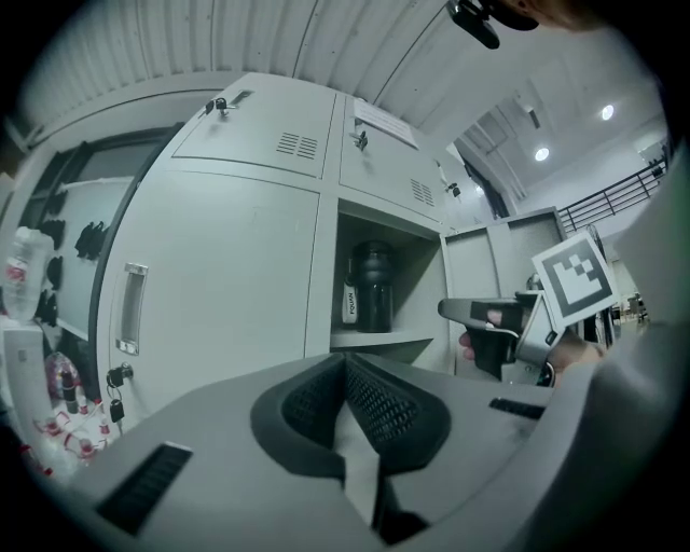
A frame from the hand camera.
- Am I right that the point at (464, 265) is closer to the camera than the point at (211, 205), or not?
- no
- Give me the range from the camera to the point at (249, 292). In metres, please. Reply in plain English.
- In camera coordinates, the point at (249, 292) has a depth of 0.174 metres.
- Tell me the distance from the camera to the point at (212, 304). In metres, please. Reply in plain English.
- The z-distance from the camera to the point at (212, 304) is 0.155 metres.
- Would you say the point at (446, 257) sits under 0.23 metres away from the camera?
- no
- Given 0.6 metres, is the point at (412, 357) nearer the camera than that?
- yes
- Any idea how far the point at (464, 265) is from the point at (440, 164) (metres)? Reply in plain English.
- The actual distance between the point at (464, 265) and the point at (440, 164) is close to 0.407 metres.
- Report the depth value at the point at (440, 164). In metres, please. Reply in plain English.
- From the lens, the point at (440, 164) is about 0.459 metres away.
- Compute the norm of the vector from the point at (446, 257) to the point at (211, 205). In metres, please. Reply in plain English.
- Straight-line distance, the point at (446, 257) to the point at (211, 205): 0.435 metres.
